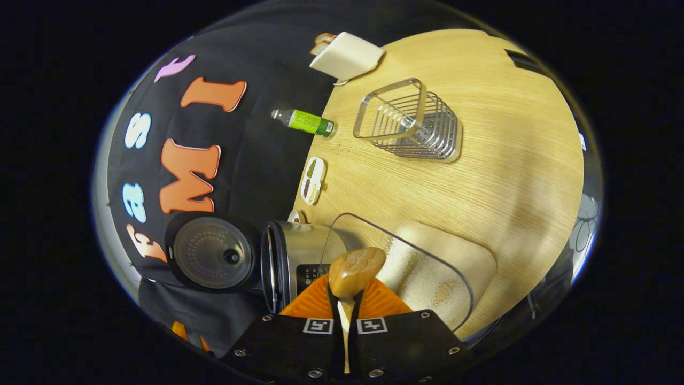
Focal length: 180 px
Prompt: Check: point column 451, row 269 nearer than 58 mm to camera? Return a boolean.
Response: False

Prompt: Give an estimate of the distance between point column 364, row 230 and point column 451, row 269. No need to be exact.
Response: About 182 mm

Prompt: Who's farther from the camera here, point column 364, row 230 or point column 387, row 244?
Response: Point column 364, row 230

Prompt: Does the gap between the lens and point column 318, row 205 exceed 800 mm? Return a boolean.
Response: False

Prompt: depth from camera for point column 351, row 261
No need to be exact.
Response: About 101 mm

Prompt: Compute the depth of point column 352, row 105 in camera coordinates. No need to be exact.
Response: About 449 mm

